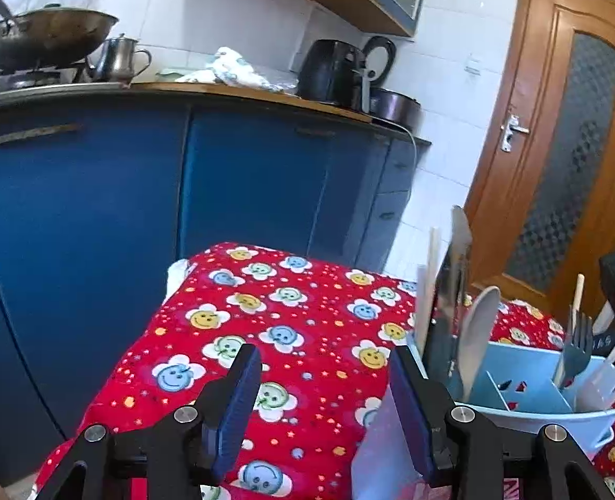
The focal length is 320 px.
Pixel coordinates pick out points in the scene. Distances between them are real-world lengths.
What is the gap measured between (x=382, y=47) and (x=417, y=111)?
1.233ft

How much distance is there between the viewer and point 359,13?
117.7 cm

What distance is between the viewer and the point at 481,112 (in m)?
1.244

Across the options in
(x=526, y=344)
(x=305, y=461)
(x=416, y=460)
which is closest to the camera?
(x=416, y=460)

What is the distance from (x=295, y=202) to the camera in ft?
2.853

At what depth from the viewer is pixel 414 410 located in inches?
3.05

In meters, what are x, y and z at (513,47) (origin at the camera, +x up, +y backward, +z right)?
(0.960, -1.037, 0.921)

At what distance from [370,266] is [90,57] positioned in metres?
1.449

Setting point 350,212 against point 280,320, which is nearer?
point 280,320

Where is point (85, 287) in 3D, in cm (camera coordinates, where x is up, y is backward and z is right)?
(-6.0, -47.6, -40.1)

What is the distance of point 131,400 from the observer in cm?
19.0

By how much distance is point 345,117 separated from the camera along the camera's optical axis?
0.838m

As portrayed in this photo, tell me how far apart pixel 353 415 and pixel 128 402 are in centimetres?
17.0

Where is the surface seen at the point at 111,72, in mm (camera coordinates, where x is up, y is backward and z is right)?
(482, -649, -531)

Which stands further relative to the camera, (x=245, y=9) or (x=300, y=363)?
(x=245, y=9)

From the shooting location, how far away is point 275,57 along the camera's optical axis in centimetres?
116.8

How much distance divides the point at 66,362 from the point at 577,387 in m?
0.764

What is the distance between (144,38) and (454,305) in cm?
107.6

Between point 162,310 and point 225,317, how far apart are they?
0.063 m

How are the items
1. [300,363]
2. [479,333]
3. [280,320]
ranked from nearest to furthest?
[479,333] < [300,363] < [280,320]

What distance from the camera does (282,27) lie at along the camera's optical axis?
1106 mm

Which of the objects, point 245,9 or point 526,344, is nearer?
point 526,344

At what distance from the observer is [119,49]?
2.075 ft
